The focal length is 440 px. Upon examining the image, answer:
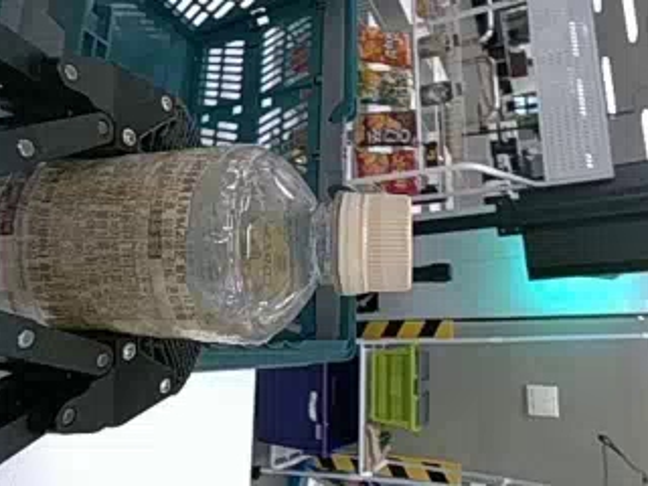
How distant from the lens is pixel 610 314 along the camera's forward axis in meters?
1.770

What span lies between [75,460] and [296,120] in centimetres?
41.1

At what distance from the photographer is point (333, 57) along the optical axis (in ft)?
1.657

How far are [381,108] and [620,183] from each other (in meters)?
0.840

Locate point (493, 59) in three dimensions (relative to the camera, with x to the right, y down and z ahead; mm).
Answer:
(2062, -2235, 5159)

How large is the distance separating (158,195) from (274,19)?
51.0 centimetres

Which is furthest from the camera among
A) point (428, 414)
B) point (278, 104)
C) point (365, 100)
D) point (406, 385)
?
point (428, 414)

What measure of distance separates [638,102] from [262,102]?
582.8 cm

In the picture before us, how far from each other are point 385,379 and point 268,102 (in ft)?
5.012

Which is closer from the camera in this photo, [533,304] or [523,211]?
[523,211]

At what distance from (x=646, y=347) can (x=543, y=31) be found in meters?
1.292

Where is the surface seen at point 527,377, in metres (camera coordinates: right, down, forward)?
(0.888, 0.588, 1.841)

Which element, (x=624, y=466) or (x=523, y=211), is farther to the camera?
(x=624, y=466)

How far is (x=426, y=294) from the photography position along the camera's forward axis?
7.101 feet

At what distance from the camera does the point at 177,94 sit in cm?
59.1

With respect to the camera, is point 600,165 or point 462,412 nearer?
point 600,165

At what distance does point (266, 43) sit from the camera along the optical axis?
562mm

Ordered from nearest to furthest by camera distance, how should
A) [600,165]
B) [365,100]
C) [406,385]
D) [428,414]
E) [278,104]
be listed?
[278,104]
[600,165]
[365,100]
[406,385]
[428,414]

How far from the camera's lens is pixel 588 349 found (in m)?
1.752

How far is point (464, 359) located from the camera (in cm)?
198.6

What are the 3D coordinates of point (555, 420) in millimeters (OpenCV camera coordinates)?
(971, 743, 1753)

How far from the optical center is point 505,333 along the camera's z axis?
1930mm

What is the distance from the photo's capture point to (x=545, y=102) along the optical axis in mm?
1375
